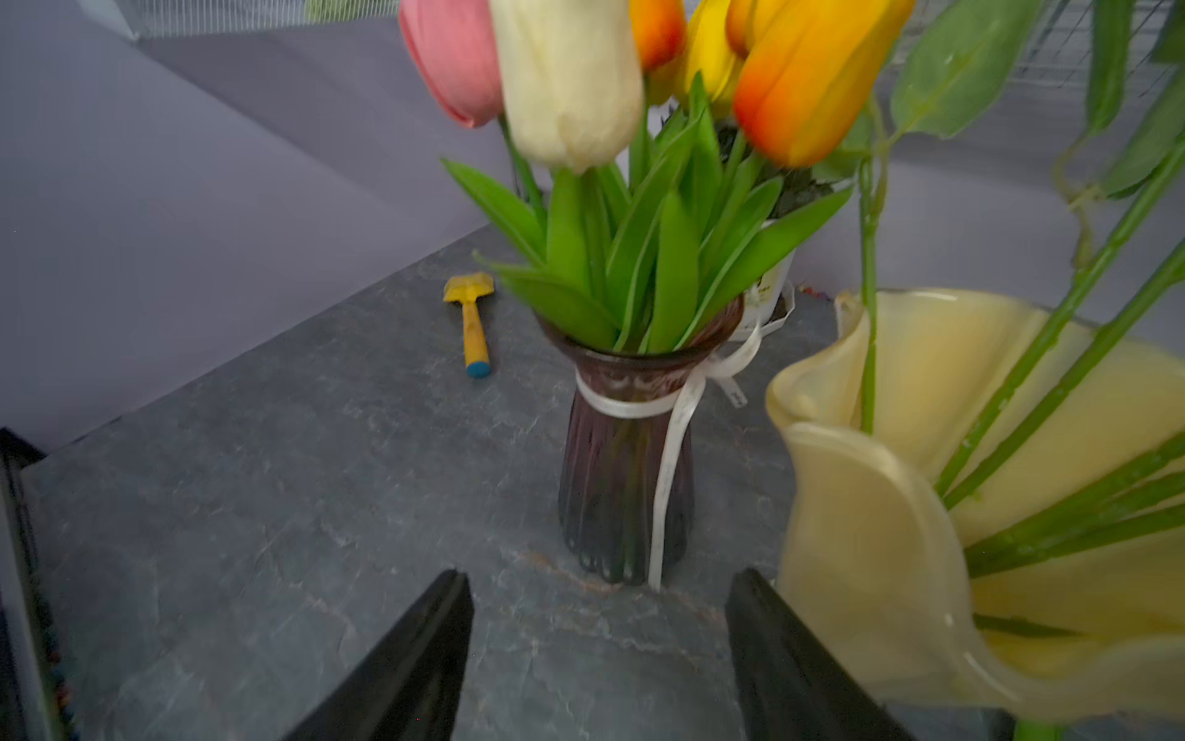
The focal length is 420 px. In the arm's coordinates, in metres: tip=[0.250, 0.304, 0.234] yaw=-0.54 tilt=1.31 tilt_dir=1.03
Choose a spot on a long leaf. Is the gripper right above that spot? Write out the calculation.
Long leaf: pixel (964, 55)
Spot straight below the gripper: below the picture
Error right in the picture: about 0.122 m
Error up in the picture: about 0.128 m
Picture right, in the arm's axes = (cos(yaw), sin(yaw)) = (cos(-0.54), sin(-0.54)) = (0.858, -0.514)
Picture up, in the arm's axes = (-sin(yaw), cos(yaw)) = (0.514, 0.858)
Move = error right * picture right + error up * picture up = 0.122 * (0.858, -0.514) + 0.128 * (0.514, 0.858) = (0.170, 0.047) m
Goal = tip + move = (0.250, 0.304) + (0.170, 0.047) = (0.420, 0.351) m
Length of the move = sqrt(0.170^2 + 0.047^2) = 0.176 m
Lined up (within 0.02 m)? 0.176 >= 0.02, so no
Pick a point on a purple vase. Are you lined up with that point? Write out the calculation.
Purple vase: pixel (615, 449)
Spot straight below the gripper: below the picture
Error right in the picture: about 0.007 m
Error up in the picture: about 0.095 m
Picture right, in the arm's axes = (cos(yaw), sin(yaw)) = (cos(-0.54), sin(-0.54)) = (0.858, -0.514)
Picture up, in the arm's axes = (-sin(yaw), cos(yaw)) = (0.514, 0.858)
Move = error right * picture right + error up * picture up = 0.007 * (0.858, -0.514) + 0.095 * (0.514, 0.858) = (0.055, 0.078) m
Goal = tip + move = (0.250, 0.304) + (0.055, 0.078) = (0.305, 0.382) m
Length of the move = sqrt(0.055^2 + 0.078^2) = 0.095 m
Lined up (within 0.02 m)? 0.095 >= 0.02, so no
